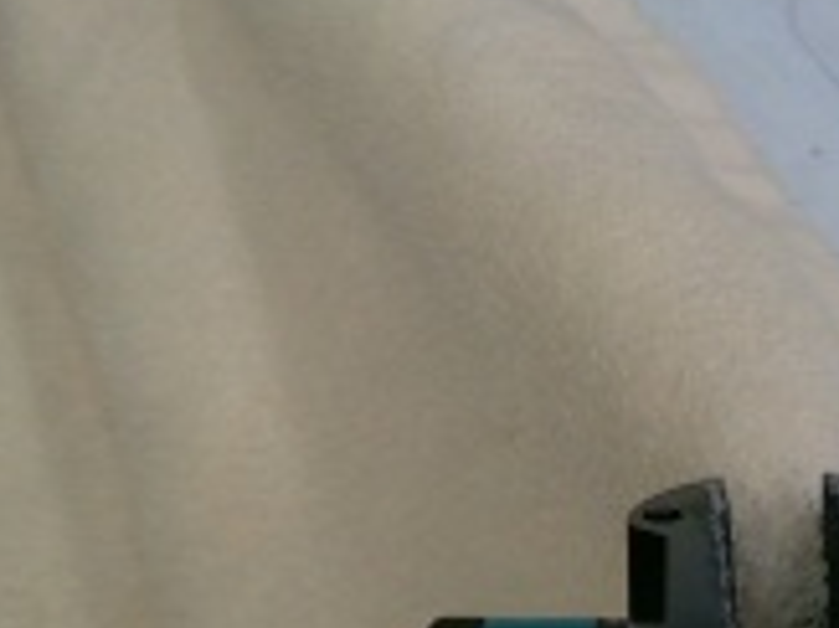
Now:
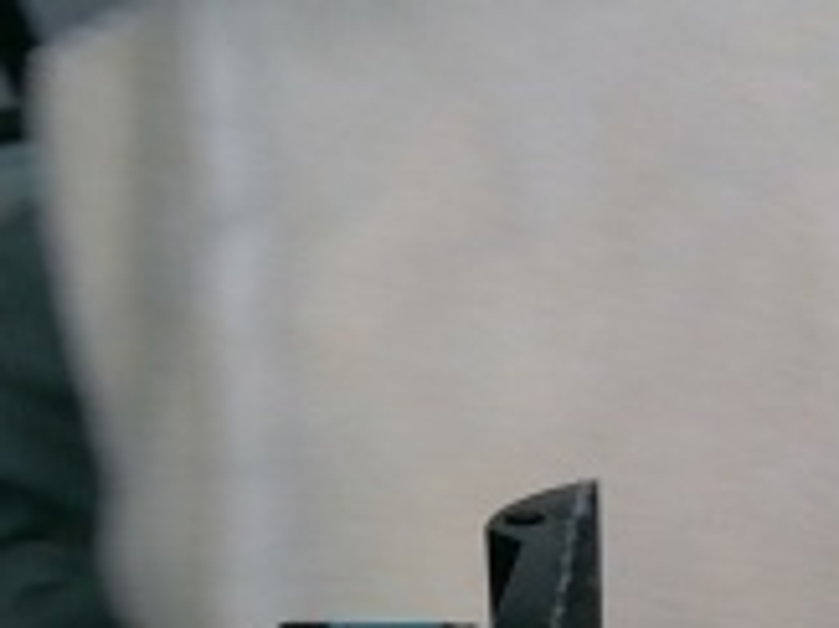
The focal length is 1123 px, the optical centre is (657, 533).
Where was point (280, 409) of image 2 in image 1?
out of view
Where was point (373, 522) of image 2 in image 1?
out of view
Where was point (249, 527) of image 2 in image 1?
out of view
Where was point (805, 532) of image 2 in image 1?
out of view
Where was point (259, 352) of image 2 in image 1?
out of view
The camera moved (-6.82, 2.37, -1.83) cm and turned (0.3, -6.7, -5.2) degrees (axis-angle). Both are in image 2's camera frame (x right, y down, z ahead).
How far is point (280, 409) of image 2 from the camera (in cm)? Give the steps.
Same point in image 1: out of view, so can't triangulate
Depth by eye ≈ 23.4 cm
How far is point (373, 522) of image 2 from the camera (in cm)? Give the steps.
Same point in image 1: out of view, so can't triangulate
Depth by eye ≈ 21.6 cm
